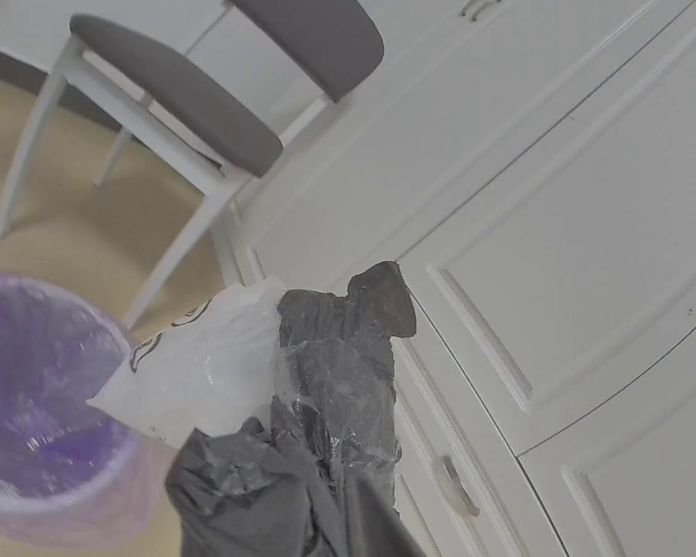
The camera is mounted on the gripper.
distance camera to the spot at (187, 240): 47.4 centimetres
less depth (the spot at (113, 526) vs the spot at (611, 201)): The spot at (113, 526)
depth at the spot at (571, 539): 32.4 centimetres
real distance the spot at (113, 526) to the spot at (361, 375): 32.0 centimetres
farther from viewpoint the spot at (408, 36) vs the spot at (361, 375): The spot at (408, 36)
